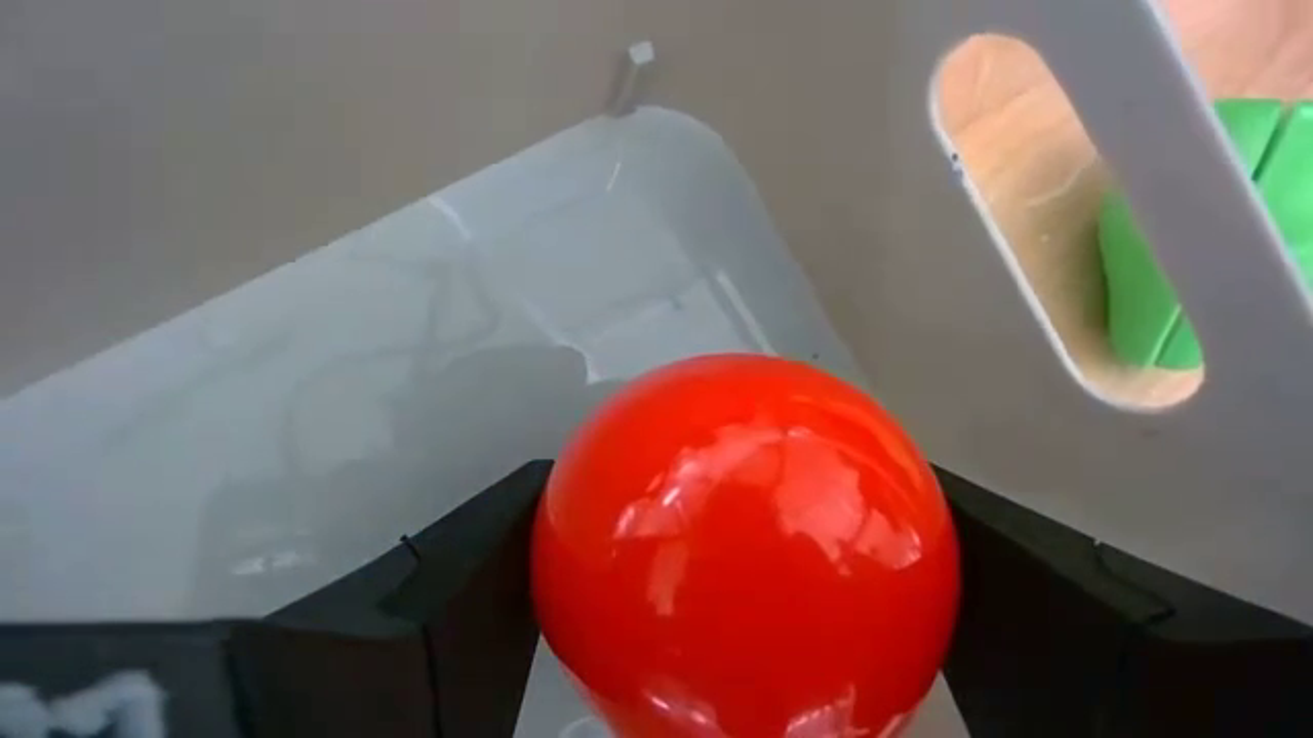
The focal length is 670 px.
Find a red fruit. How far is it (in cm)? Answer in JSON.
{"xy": [745, 544], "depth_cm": 6.9}
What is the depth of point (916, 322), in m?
0.115
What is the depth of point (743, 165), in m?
0.132
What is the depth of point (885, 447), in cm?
7.6
